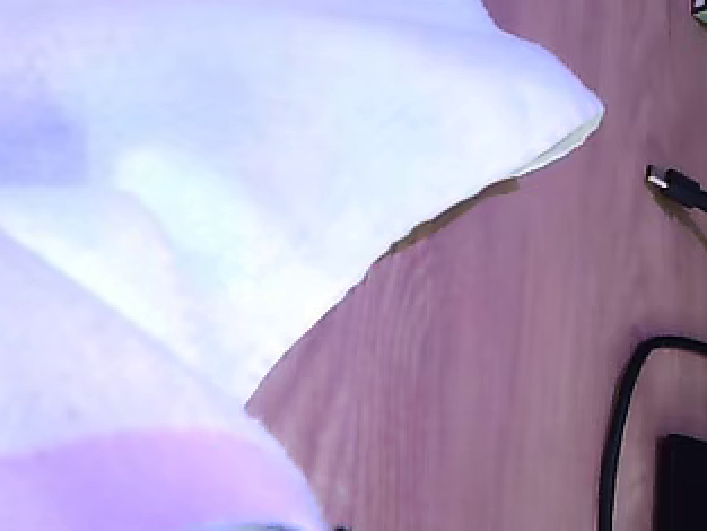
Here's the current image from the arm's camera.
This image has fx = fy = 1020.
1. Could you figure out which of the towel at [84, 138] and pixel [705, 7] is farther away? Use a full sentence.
Out of the towel at [84, 138] and pixel [705, 7], the one further from the camera is pixel [705, 7].
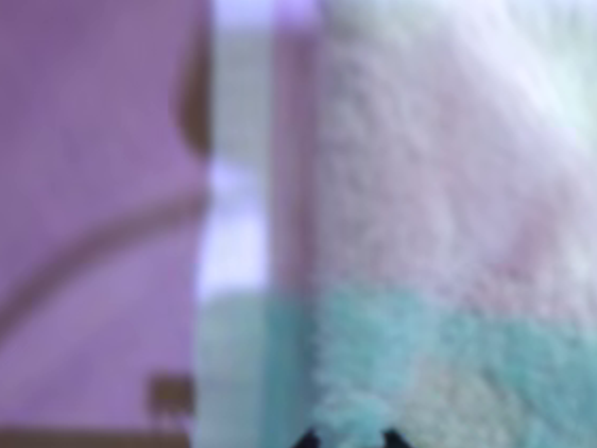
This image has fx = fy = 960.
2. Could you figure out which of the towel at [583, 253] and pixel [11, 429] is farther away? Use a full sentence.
Out of the towel at [583, 253] and pixel [11, 429], the one further from the camera is pixel [11, 429].
